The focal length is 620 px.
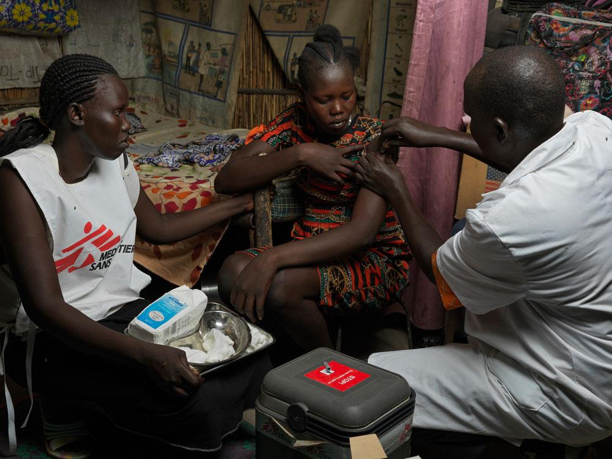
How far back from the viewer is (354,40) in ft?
11.4

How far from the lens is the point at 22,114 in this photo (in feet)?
12.8

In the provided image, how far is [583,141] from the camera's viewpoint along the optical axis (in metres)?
1.38

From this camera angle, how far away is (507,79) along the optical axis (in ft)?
4.50

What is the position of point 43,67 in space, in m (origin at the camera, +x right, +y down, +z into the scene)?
(-1.78, -1.09, 4.19)

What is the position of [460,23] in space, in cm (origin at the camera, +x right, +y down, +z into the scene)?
(61, -81, 244)

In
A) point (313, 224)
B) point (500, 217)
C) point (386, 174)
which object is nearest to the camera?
point (500, 217)

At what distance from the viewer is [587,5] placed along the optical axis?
2.53m

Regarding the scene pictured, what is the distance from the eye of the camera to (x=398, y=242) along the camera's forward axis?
236 cm

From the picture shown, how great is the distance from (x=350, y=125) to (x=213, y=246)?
83 cm

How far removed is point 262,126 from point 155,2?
2536 mm

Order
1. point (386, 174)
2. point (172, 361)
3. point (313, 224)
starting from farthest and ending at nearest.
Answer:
point (313, 224) > point (386, 174) > point (172, 361)

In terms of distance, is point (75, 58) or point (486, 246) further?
point (75, 58)

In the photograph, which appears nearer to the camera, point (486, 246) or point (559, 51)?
point (486, 246)

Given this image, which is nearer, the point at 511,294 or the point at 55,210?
the point at 511,294

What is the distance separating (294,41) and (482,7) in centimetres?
150

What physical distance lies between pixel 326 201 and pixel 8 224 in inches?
43.8

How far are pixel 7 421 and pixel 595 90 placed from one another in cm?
250

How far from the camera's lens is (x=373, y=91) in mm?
3510

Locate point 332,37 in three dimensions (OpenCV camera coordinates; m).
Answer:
(0.09, -0.68, 2.19)

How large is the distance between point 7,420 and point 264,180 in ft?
4.00

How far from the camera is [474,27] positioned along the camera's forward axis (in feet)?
8.35

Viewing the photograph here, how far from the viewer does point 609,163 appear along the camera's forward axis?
1.40 metres
